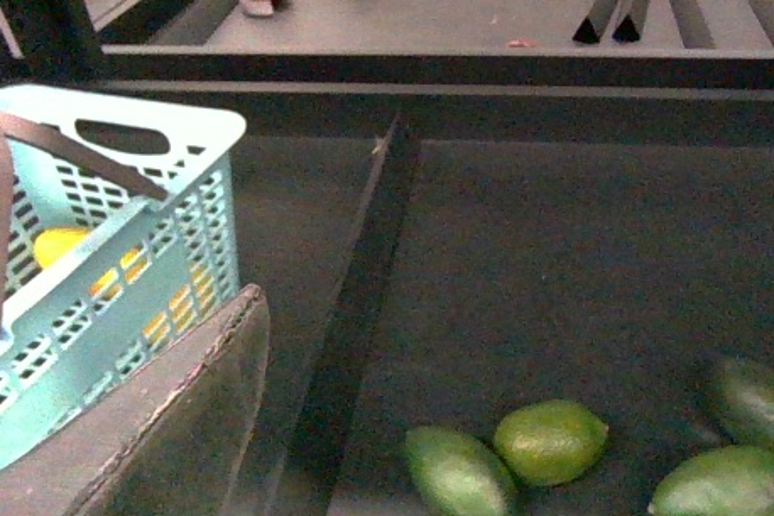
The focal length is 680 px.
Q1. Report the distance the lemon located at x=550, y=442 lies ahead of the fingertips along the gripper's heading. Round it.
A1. Approx. 24cm.

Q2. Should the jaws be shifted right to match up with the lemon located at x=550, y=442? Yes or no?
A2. Yes.

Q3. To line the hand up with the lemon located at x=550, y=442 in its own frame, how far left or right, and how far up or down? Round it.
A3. Right by 4cm, down by 35cm.

